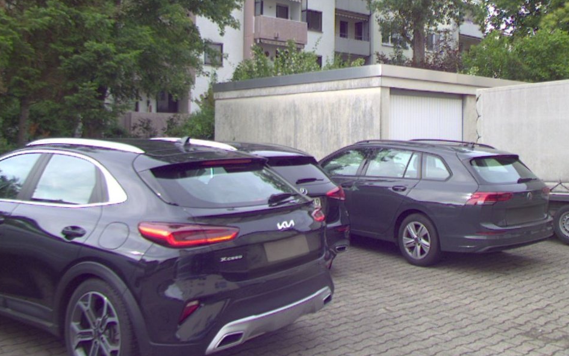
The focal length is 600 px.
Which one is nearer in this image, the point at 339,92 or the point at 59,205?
the point at 59,205

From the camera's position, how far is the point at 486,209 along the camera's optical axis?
6675mm

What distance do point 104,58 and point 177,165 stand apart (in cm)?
880

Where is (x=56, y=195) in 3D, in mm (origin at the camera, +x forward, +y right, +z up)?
(4707, -1739, -124)

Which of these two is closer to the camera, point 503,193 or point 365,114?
point 503,193

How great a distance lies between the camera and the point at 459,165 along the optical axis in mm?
7028

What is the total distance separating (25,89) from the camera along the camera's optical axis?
11.9 metres

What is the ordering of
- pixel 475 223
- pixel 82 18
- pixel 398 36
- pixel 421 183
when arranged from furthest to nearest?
pixel 398 36, pixel 82 18, pixel 421 183, pixel 475 223

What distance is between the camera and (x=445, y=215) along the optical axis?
7000 millimetres

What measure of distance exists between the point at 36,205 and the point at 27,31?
8549 millimetres

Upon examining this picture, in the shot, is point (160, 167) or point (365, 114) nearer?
point (160, 167)

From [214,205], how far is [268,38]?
97.0 ft

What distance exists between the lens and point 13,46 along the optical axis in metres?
11.6

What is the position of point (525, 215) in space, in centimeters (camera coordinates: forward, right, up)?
(694, 285, -42)

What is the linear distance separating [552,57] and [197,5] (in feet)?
52.0

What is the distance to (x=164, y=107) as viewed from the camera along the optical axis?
30803mm

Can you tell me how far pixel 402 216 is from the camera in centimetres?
757

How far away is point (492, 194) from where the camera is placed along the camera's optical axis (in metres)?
6.75

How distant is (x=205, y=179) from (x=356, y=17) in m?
39.1

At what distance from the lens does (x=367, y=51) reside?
132 feet

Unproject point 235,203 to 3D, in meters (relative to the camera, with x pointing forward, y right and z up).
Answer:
(4.03, -0.32, -0.16)

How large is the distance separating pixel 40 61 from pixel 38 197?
353 inches

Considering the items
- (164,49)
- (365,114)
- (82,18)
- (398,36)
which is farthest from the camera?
(398,36)
